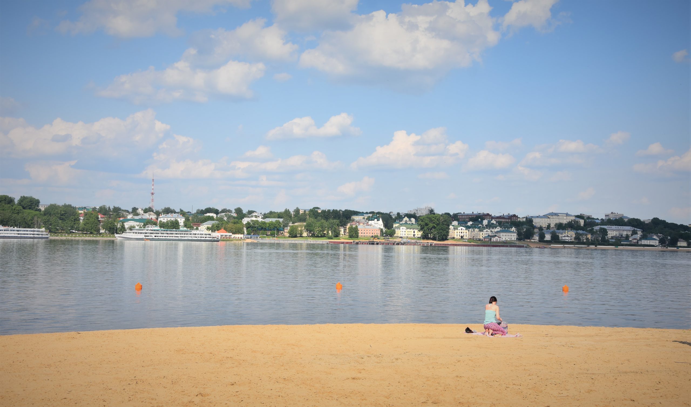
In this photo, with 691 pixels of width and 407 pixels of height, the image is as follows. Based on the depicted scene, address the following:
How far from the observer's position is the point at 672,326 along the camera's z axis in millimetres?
22328

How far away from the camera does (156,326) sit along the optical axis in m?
19.7

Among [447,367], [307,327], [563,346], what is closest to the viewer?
[447,367]

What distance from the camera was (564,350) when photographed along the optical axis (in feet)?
47.5

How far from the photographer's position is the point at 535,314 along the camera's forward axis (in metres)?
25.1

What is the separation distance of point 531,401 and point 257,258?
66.6m

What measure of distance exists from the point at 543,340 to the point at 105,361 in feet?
42.2

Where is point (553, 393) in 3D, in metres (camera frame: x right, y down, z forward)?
(4.31, 3.93, 10.36)

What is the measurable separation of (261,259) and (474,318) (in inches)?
2054

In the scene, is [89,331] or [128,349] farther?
[89,331]

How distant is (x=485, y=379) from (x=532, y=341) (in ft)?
17.3

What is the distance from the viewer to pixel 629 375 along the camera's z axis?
1168cm

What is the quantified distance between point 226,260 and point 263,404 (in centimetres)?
6133

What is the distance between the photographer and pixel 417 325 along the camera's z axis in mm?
19297

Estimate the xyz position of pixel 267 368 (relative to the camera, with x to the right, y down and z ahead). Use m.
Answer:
(-1.87, 3.95, 12.02)

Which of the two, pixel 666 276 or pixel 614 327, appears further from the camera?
pixel 666 276

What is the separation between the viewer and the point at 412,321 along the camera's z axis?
22.0m

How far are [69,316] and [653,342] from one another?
22546 millimetres

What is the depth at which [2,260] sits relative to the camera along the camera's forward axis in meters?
56.4

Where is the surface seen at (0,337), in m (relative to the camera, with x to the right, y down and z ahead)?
(-10.77, 4.18, 15.64)

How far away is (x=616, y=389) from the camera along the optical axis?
10648 millimetres

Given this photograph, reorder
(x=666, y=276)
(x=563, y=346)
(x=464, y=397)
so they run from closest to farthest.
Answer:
1. (x=464, y=397)
2. (x=563, y=346)
3. (x=666, y=276)
